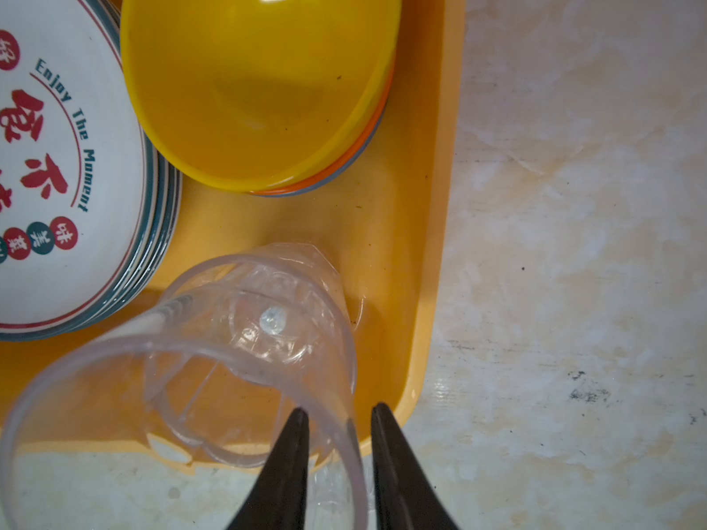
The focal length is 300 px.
**Question:** From the surface at x=405, y=482, how far is the surface at x=564, y=499? No need to be exact.
**Answer:** About 10 inches.

**Question:** Depth reading at the surface at x=533, y=452? No need to be exact.
**Answer:** About 9 inches.

**Question:** How far is the surface at x=564, y=499 from me, looking through this camera? No need to be exact.
**Answer:** About 9 inches.

